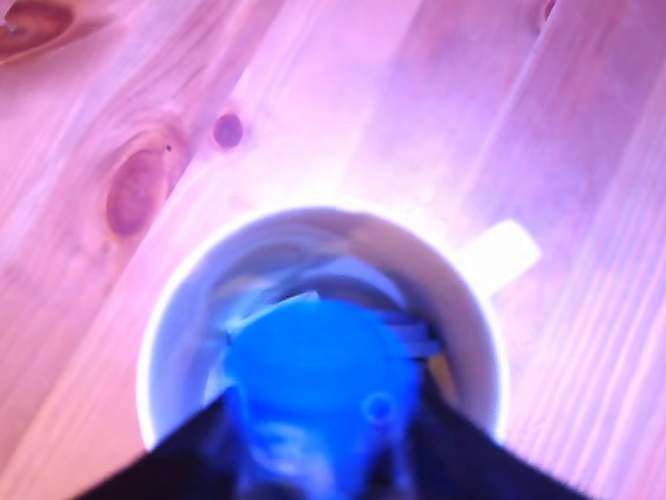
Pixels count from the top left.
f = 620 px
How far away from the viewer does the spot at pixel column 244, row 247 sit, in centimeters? 15.4 centimeters
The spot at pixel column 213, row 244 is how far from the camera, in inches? 5.6 inches
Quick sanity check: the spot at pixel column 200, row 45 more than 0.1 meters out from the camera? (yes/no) yes
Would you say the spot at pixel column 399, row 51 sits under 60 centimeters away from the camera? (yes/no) yes
